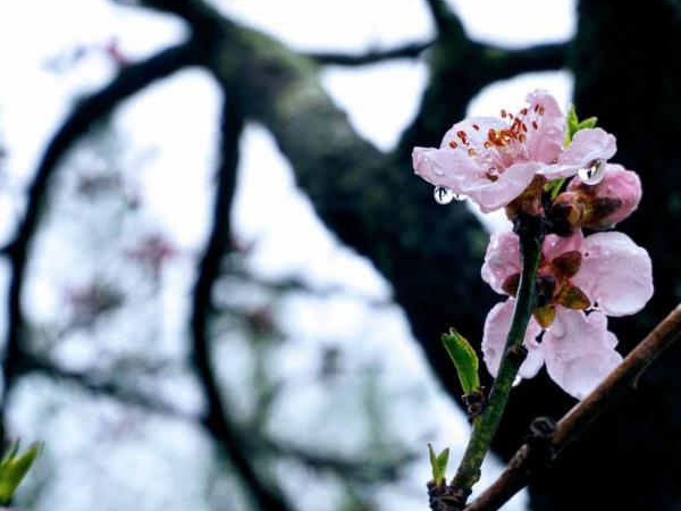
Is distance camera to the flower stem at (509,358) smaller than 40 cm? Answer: Yes.
